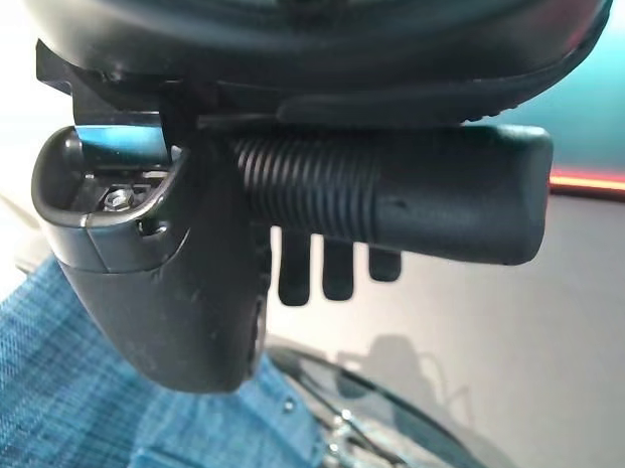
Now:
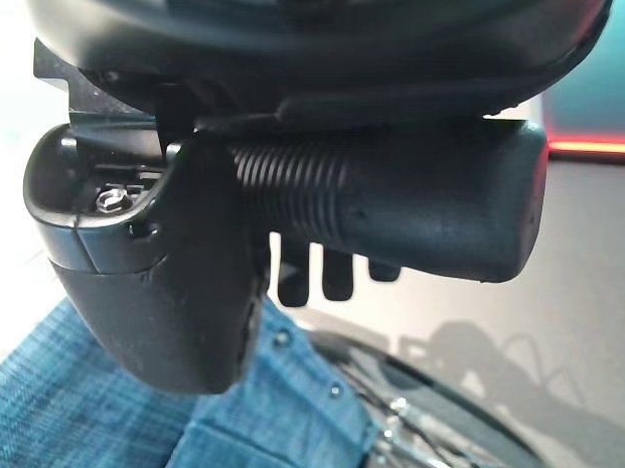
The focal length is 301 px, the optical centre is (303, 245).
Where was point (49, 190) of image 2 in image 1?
moved
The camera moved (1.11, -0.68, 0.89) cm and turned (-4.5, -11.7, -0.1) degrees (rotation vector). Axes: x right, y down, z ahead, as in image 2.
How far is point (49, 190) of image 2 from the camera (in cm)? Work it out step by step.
In image 1: it moved, so can't triangulate
Estimated depth ≈ 6.2 cm
